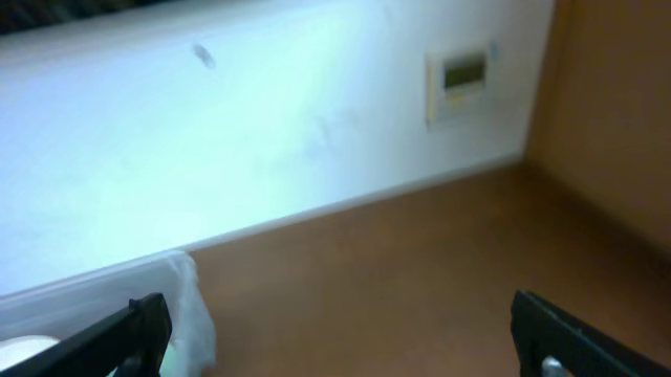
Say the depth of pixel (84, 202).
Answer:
It's roughly 22.1 inches from the lens.
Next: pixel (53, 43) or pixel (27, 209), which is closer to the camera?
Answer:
That would be pixel (53, 43).
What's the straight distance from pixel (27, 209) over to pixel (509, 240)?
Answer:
~31.2 inches
